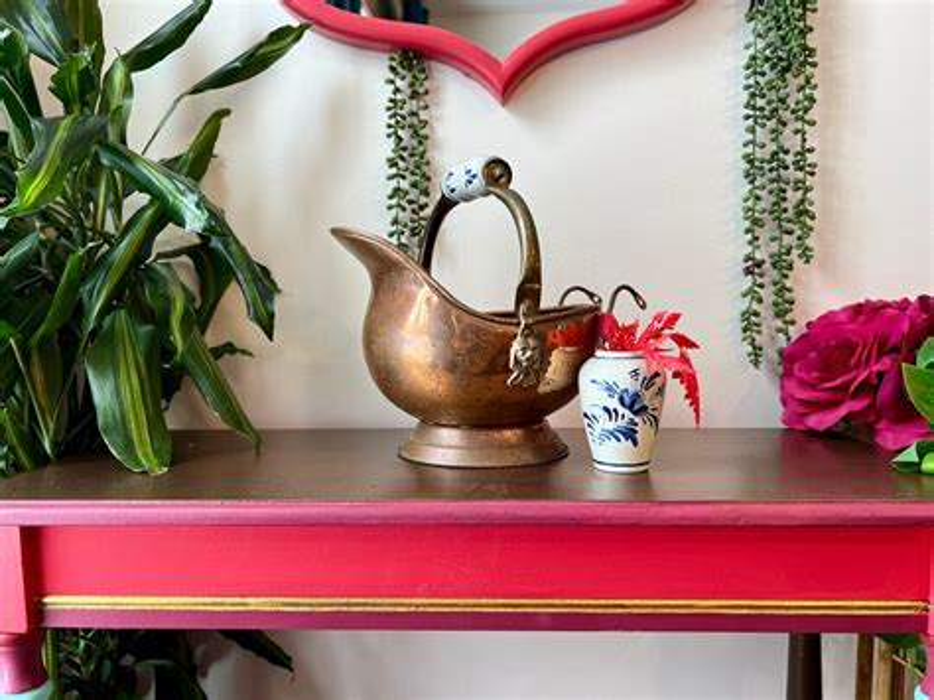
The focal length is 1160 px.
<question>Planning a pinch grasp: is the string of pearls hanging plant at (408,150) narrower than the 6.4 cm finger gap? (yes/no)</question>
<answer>Yes</answer>
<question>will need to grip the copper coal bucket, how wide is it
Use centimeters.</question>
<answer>26.5</answer>
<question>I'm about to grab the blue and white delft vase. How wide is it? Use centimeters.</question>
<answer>6.8</answer>
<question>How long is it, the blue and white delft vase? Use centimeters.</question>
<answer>10.2</answer>
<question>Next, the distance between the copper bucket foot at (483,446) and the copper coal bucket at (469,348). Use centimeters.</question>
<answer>9.5</answer>
